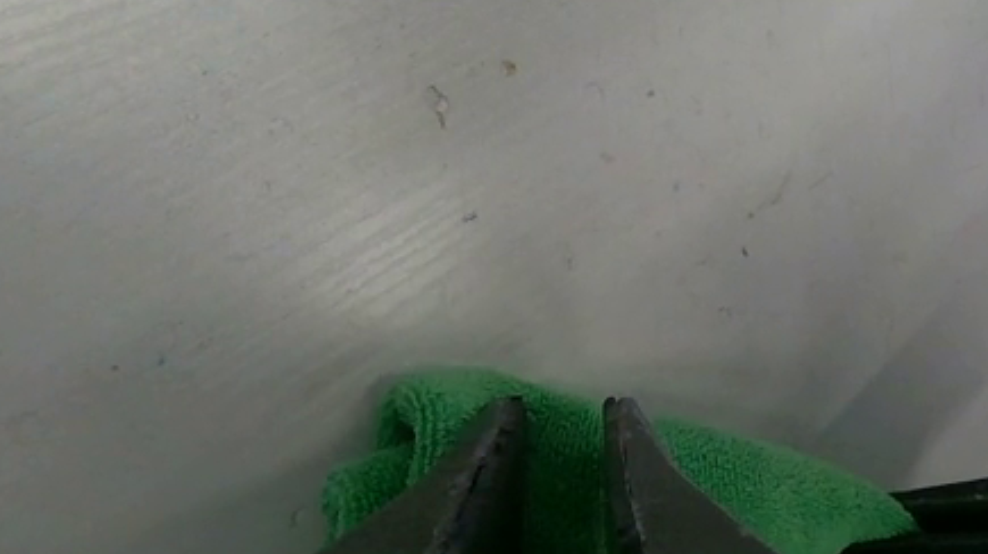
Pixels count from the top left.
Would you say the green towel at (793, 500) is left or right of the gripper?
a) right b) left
a
